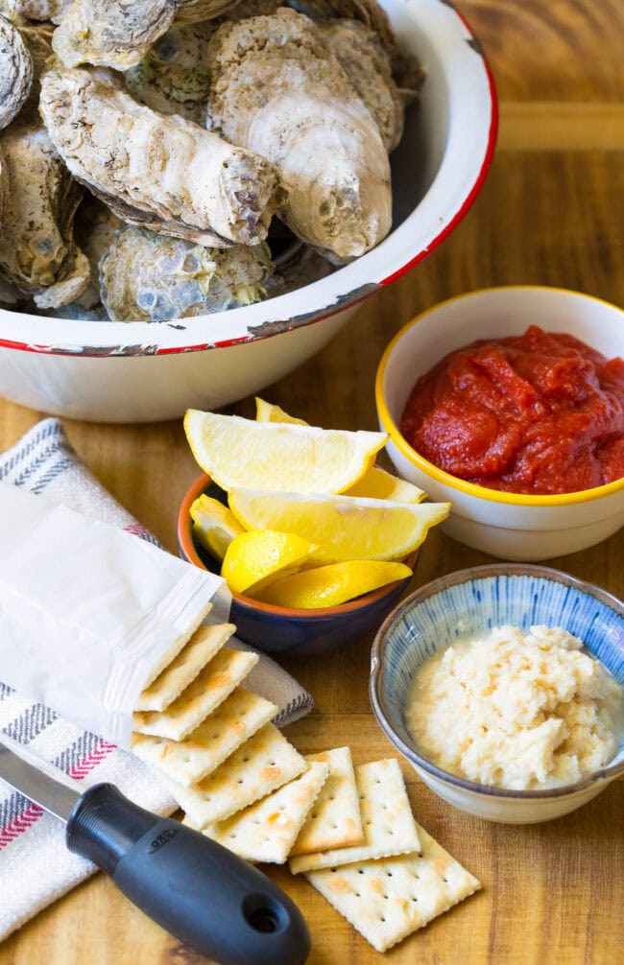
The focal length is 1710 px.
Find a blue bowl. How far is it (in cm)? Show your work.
Position in the image: (290, 620)
Endpoints: (178, 544), (361, 635)
Size in pixels = √((361 - 178)² + (635 - 544)²) = 204 px
Physical size ≈ 7.9 cm
Depth = focal length · physical size / size in pixels = 1710 · 7.9 / 204 = 66.2 cm
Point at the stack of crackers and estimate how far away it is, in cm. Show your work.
Position in the image: (292, 797)
Endpoints: (153, 684), (440, 913)
Size in pixels = √((440 - 153)² + (913 - 684)²) = 367 px
Physical size ≈ 13.1 cm
Depth = focal length · physical size / size in pixels = 1710 · 13.1 / 367 = 61.0 cm
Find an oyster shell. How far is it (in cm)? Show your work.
Position in the image: (303, 129)
Endpoints: (240, 21), (371, 247)
Size in pixels = √((371 - 240)² + (247 - 21)²) = 261 px
Physical size ≈ 10.8 cm
Depth = focal length · physical size / size in pixels = 1710 · 10.8 / 261 = 70.8 cm
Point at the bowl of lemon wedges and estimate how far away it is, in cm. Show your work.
Position in the image: (300, 528)
Endpoints: (185, 420), (388, 611)
Size in pixels = √((388 - 185)² + (611 - 420)²) = 279 px
Physical size ≈ 10.7 cm
Depth = focal length · physical size / size in pixels = 1710 · 10.7 / 279 = 65.6 cm
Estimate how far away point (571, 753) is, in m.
0.604
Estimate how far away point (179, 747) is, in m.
0.613
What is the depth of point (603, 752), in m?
0.606
